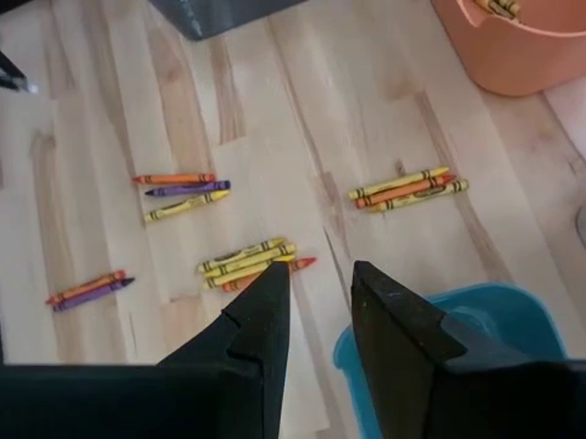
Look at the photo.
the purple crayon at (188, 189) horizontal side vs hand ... Left
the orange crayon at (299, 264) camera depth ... 37 centimeters
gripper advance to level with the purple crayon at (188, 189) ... 29 centimeters
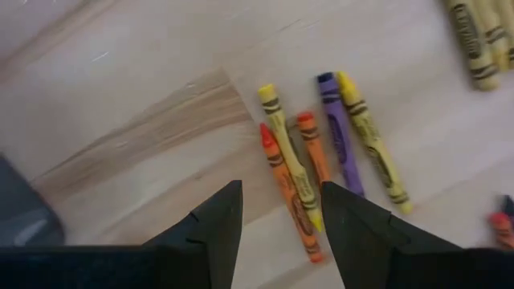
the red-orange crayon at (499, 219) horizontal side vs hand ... Right
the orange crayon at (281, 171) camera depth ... 14 centimeters
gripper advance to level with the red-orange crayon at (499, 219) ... 4 centimeters
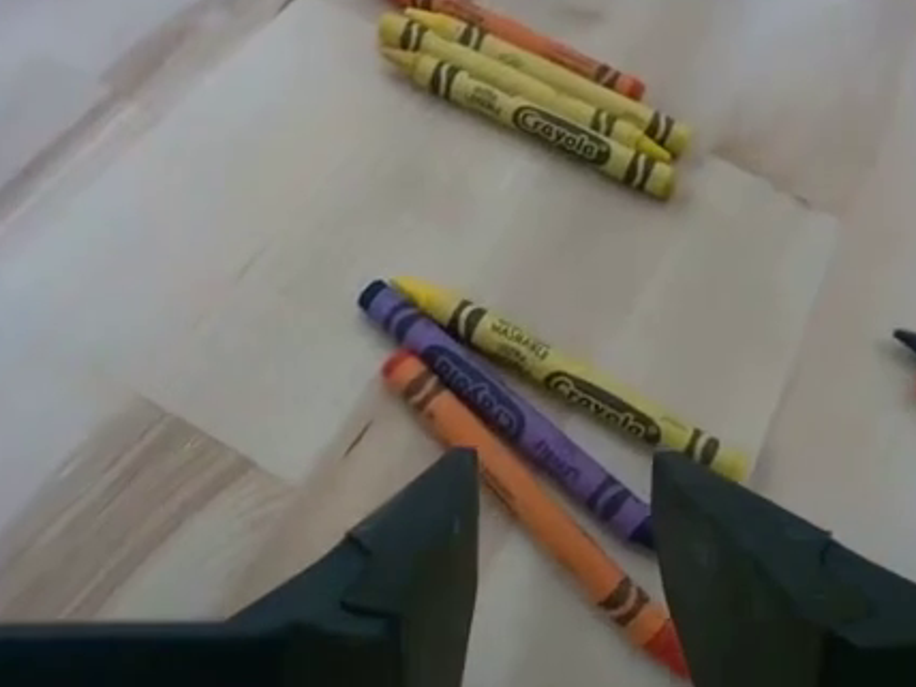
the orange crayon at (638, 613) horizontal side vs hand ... Right
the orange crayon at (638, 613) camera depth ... 14 centimeters
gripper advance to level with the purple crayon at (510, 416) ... 4 centimeters
